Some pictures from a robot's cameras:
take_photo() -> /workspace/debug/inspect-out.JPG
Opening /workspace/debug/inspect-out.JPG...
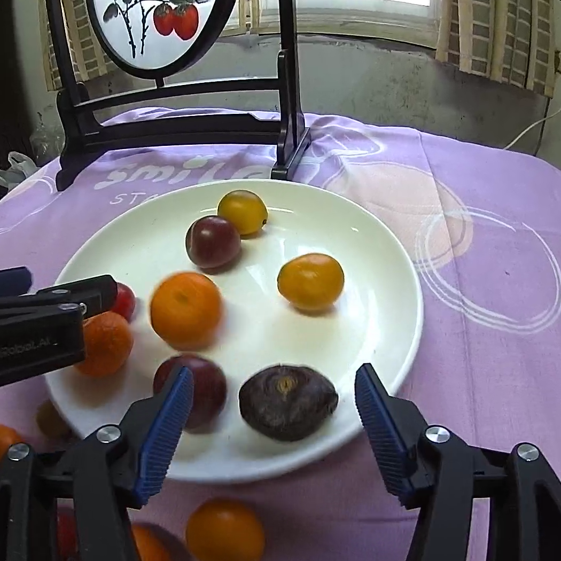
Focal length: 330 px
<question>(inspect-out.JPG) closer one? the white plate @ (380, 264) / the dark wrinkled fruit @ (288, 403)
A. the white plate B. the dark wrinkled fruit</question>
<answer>B</answer>
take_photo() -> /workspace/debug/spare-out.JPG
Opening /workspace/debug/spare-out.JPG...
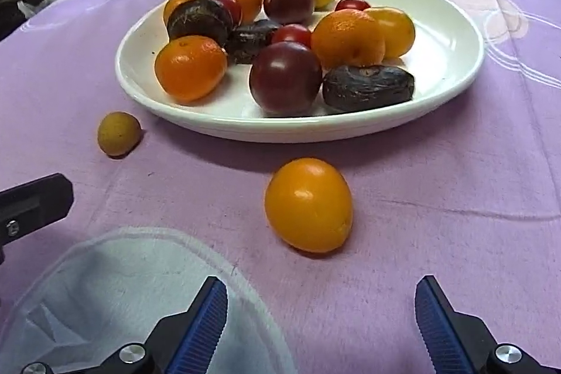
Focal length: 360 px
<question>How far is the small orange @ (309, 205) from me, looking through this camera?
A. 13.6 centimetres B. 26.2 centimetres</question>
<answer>A</answer>
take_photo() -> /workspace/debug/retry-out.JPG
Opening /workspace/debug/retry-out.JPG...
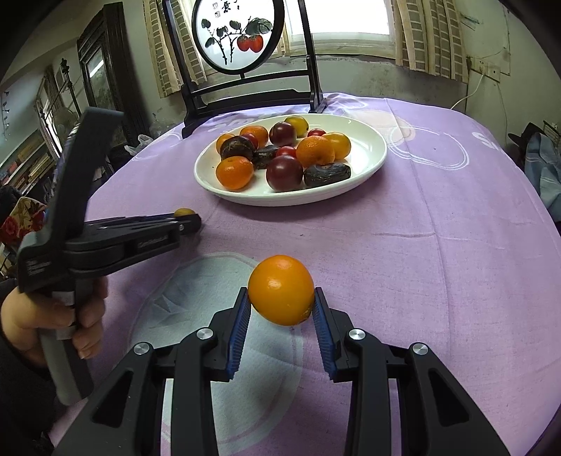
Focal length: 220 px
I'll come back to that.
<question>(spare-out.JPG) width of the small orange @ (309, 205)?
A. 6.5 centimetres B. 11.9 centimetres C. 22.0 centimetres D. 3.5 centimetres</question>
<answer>D</answer>
